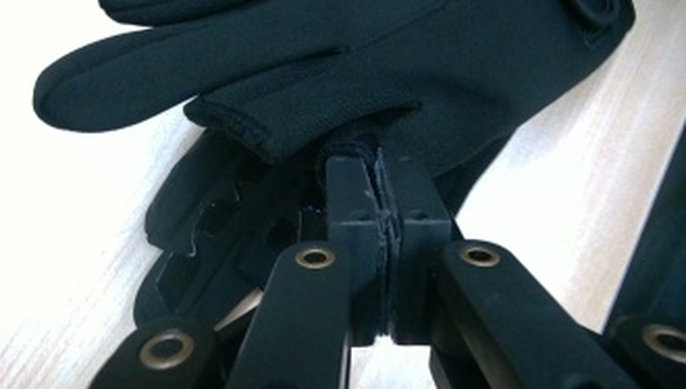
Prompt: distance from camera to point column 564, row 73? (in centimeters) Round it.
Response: About 19 centimeters.

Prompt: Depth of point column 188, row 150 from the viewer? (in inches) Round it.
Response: About 6 inches.

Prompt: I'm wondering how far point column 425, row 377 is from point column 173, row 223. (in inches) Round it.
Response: About 4 inches.

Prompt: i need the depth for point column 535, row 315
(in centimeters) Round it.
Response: About 6 centimeters.

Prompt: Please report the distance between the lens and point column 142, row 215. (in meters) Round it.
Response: About 0.16 meters.

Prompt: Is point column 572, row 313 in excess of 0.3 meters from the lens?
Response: No.

